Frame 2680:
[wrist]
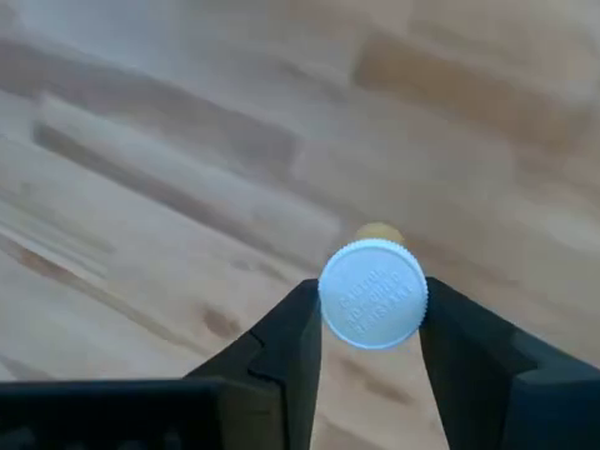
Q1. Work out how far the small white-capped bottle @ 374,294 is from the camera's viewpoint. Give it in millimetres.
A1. 97 millimetres

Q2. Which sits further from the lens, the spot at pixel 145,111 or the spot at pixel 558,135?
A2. The spot at pixel 145,111

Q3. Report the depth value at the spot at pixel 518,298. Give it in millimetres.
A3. 241 millimetres

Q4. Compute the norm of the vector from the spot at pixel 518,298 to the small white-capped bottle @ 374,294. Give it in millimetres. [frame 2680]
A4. 189 millimetres

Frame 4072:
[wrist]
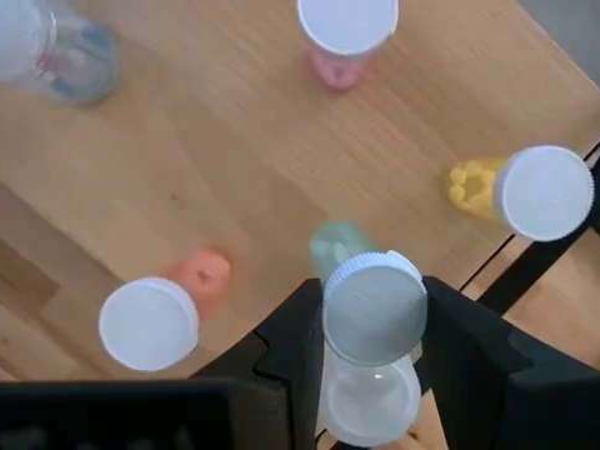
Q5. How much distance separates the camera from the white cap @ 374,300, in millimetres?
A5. 93 millimetres

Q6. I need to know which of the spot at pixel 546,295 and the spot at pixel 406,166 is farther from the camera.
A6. The spot at pixel 546,295

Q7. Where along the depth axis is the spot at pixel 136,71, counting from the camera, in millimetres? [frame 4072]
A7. 171 millimetres

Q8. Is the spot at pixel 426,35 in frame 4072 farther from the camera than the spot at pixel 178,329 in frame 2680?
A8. No

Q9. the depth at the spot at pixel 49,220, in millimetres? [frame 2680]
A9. 364 millimetres

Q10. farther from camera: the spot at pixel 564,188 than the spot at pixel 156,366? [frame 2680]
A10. No

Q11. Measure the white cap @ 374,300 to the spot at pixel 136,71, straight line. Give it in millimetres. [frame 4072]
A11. 139 millimetres

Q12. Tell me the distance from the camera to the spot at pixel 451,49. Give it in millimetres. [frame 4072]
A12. 161 millimetres

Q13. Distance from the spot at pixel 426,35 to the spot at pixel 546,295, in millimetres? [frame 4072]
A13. 262 millimetres

